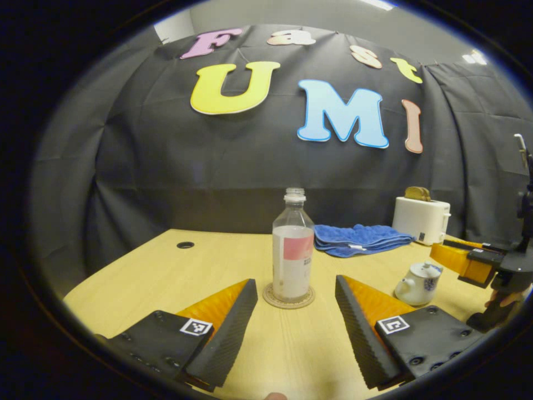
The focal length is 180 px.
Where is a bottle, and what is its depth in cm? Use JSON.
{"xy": [292, 229], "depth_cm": 23.9}
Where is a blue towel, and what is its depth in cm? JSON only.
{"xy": [343, 242], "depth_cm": 50.3}
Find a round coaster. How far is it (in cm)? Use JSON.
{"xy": [267, 293], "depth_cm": 29.0}
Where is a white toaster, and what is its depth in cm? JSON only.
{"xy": [420, 220], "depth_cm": 54.2}
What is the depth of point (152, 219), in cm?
56.9
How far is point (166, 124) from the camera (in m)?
0.51
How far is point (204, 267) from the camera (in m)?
0.37
